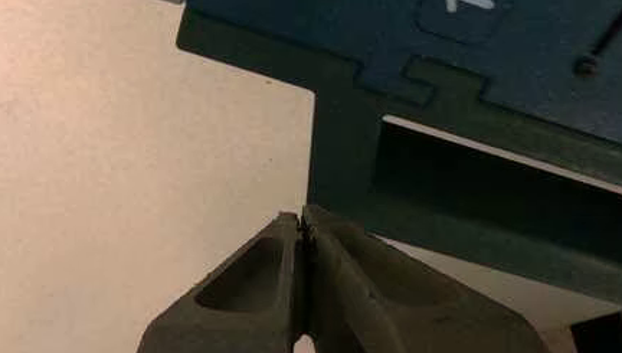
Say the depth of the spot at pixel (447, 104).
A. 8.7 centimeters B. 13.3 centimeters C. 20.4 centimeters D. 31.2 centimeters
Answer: B
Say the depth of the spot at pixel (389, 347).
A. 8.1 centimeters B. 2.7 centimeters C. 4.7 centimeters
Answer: A
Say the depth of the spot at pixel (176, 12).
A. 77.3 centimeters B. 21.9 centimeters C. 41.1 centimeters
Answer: B
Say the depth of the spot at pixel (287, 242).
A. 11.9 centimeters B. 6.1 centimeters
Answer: A
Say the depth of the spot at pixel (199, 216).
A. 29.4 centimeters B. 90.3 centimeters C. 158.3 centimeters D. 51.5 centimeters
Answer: A
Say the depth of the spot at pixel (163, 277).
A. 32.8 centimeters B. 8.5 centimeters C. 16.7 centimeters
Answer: A
